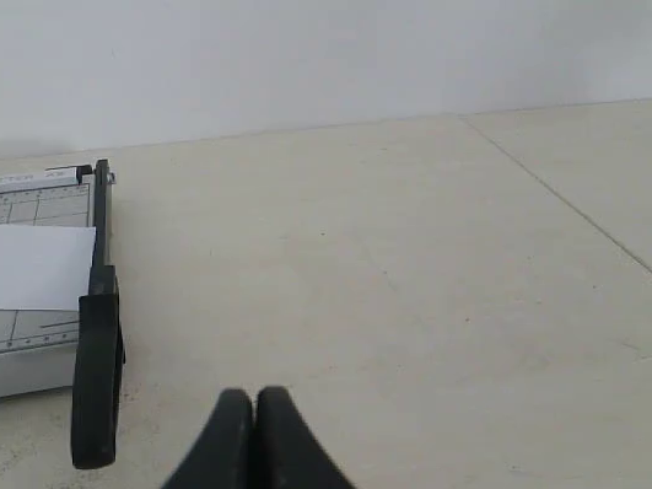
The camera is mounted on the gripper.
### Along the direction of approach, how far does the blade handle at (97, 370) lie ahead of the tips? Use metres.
Estimated 0.145 m.

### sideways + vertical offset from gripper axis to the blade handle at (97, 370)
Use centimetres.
Shift 7.1 cm left and 7.0 cm down.

